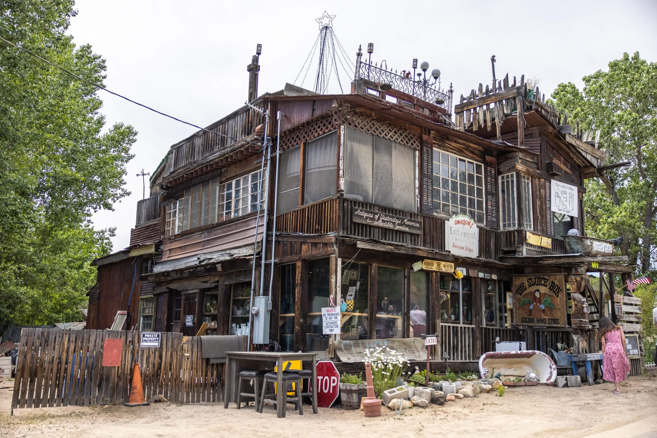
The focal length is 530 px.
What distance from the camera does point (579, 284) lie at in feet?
46.9

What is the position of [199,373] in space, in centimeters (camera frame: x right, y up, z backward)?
(-259, -309, -1064)

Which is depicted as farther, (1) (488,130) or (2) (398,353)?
(1) (488,130)

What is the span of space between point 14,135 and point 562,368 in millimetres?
15864

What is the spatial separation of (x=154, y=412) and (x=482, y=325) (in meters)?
9.23

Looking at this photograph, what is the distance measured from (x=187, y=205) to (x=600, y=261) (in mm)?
12973

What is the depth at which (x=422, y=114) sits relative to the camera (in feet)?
46.7

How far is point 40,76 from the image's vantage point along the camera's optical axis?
17.9m

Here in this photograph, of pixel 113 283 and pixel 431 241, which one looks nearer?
pixel 431 241

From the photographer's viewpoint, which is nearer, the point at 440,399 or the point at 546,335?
the point at 440,399

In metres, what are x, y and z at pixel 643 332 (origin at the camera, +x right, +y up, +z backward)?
(11.91, -4.30, -20.19)

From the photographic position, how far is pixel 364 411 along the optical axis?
9125 millimetres

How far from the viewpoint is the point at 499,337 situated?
1483 cm

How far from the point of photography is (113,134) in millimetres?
27953

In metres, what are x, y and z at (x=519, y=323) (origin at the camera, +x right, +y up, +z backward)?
(5.46, -3.00, -15.27)

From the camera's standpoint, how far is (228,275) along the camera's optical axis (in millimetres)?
15305

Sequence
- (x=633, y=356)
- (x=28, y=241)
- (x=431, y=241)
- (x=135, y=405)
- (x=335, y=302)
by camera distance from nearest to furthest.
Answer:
(x=135, y=405)
(x=335, y=302)
(x=431, y=241)
(x=633, y=356)
(x=28, y=241)

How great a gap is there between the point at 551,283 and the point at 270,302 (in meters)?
7.90

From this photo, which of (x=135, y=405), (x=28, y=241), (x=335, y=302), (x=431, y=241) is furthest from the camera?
(x=28, y=241)

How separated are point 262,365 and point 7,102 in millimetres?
9964

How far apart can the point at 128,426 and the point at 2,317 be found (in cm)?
2547

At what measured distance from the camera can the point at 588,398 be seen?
11.2m

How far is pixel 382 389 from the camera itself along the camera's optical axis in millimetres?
10258
